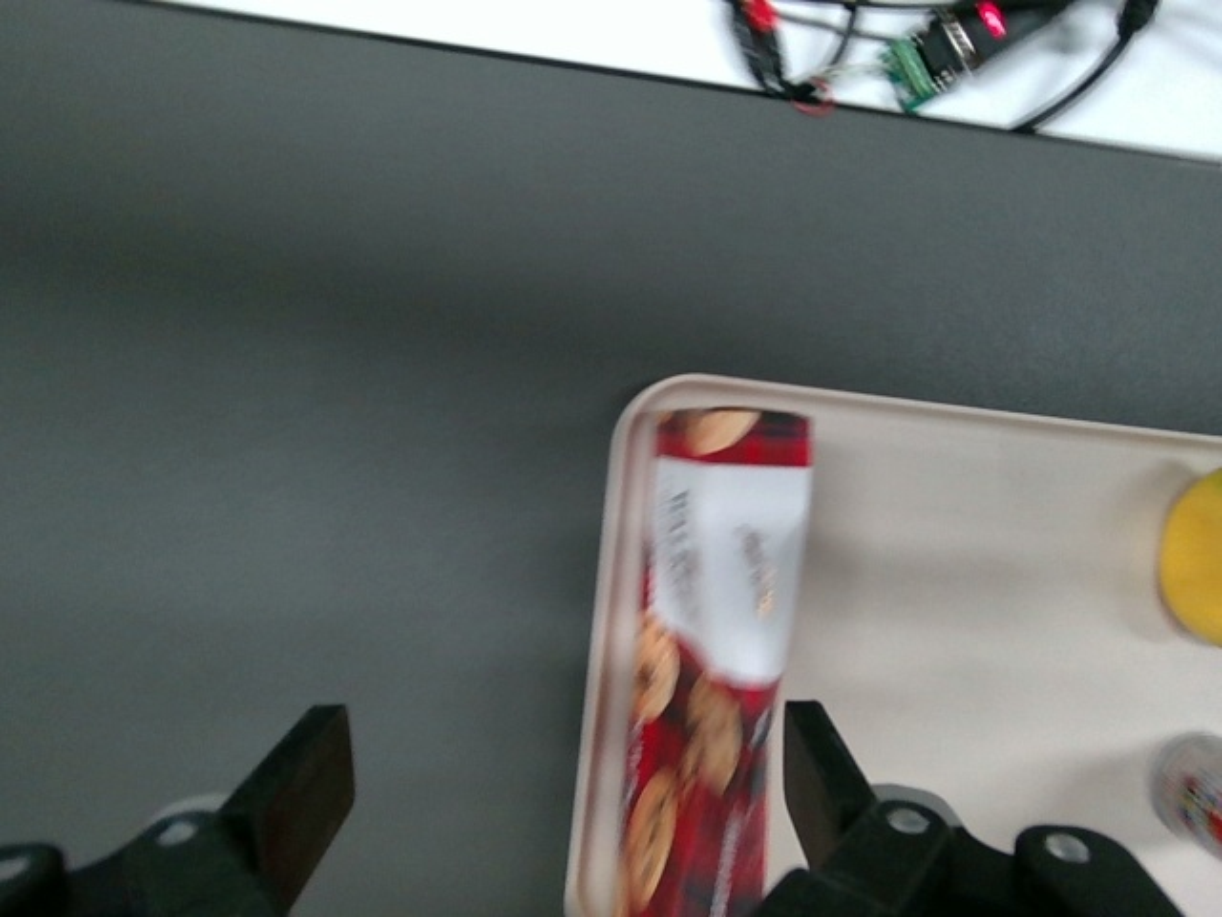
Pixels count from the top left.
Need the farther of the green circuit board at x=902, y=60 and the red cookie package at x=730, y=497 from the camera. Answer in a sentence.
The green circuit board is deeper.
